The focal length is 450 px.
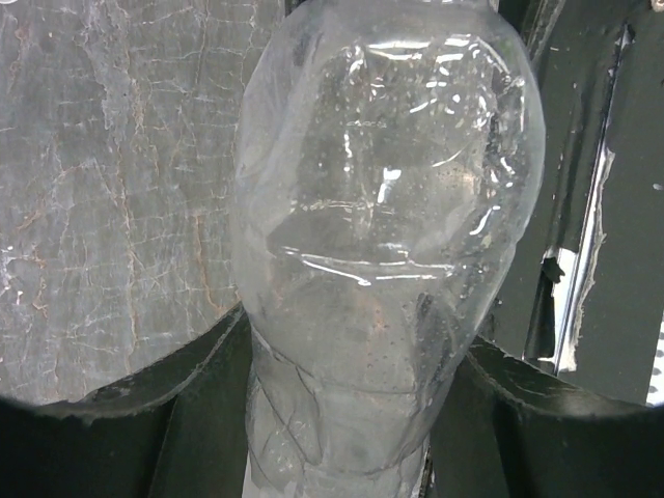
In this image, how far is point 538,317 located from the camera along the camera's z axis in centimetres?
26.7

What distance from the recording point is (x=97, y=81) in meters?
0.304

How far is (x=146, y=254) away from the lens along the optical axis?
298mm

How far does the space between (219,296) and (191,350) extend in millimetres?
197

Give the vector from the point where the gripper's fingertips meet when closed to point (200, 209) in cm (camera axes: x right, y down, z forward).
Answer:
(-8.8, -4.5, 14.5)

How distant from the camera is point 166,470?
0.068 meters

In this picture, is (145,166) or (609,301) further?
(145,166)

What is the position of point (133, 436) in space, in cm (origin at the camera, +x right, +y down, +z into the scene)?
(-2.5, 2.4, 5.7)

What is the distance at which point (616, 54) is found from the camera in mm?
263

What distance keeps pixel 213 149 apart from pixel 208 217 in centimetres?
4.4

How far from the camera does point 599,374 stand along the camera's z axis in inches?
10.25

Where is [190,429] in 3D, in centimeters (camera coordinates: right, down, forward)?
(-2.4, 3.1, 7.8)

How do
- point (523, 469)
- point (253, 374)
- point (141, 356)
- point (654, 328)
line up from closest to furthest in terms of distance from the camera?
point (523, 469)
point (253, 374)
point (654, 328)
point (141, 356)

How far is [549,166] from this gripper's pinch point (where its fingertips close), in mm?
189

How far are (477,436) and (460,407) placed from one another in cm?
1.3

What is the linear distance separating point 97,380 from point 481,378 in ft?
0.958

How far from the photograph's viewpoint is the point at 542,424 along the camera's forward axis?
57 millimetres

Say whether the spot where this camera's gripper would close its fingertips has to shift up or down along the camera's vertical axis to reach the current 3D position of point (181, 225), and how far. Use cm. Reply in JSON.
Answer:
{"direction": "up", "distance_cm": 3.4}

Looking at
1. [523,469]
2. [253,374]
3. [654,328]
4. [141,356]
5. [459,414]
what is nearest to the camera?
[523,469]

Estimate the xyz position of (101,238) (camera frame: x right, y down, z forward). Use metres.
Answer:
(-0.153, -0.007, 0.302)

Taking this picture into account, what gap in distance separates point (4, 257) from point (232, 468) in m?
0.288

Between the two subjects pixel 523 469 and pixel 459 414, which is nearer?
pixel 523 469

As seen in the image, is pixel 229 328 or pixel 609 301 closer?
pixel 229 328

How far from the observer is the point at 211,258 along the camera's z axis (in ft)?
0.960

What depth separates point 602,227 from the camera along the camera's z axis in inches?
10.31

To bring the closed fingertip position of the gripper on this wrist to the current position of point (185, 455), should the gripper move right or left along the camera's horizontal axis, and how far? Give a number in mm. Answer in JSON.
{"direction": "left", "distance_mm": 28}

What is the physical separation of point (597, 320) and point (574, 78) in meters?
0.147
